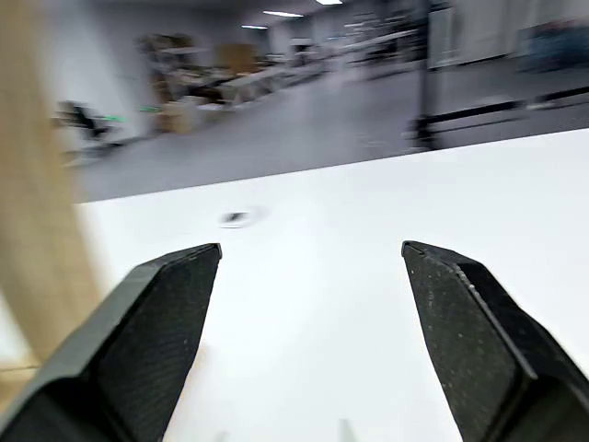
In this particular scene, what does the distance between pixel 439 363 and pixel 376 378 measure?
0.339 feet

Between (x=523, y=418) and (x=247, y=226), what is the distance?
328 mm

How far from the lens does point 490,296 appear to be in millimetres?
60

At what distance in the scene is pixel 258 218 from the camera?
364 millimetres

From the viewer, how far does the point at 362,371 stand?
0.173m

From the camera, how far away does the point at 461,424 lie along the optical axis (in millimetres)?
67

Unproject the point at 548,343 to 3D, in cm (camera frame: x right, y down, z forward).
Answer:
(4.5, 2.0, 5.1)

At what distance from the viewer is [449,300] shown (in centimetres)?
7.0

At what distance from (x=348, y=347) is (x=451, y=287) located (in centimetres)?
13.5

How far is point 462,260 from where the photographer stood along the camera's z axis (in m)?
0.072

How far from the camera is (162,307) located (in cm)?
6.5

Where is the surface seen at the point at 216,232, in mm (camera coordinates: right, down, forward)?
(-115, -2, 358)

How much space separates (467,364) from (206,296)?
75 mm

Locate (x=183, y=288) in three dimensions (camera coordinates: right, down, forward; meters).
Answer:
(-0.033, 0.015, 0.076)

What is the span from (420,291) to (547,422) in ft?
0.146

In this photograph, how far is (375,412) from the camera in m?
0.154

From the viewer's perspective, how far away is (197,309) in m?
0.084

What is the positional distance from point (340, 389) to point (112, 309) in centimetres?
14.7
